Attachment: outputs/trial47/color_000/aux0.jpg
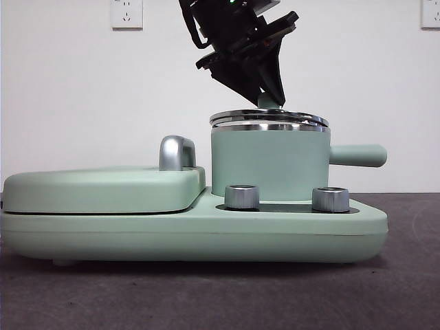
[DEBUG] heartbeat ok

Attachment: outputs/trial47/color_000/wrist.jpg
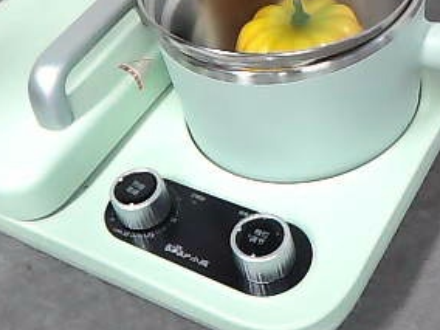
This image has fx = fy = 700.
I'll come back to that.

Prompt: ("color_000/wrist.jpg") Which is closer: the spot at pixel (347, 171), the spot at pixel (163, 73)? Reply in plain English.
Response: The spot at pixel (347, 171) is closer to the camera.

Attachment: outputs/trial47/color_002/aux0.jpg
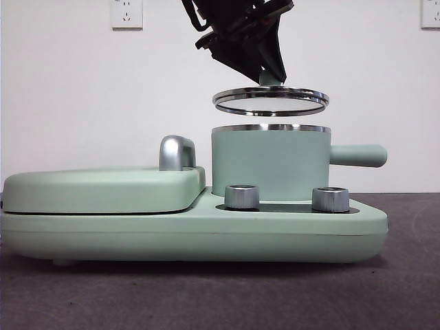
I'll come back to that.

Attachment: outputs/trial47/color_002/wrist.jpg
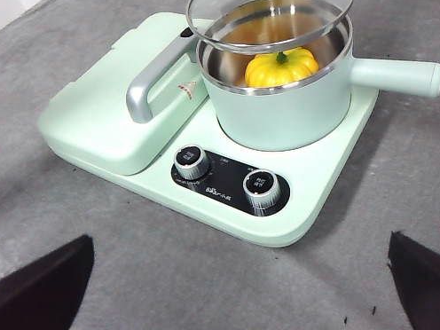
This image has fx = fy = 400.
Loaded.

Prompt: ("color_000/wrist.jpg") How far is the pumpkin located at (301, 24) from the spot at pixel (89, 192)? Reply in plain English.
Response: They're about 17.0 cm apart.

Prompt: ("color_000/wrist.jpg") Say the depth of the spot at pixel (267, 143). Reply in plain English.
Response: Its depth is about 39.5 cm.

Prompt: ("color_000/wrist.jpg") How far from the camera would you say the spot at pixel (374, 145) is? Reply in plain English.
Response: Depth: 40.9 cm.

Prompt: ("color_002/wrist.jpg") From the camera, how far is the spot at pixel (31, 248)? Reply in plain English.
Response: It's 48.6 cm away.

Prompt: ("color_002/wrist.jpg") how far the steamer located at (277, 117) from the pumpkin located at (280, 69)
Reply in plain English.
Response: Close to 7.6 cm.

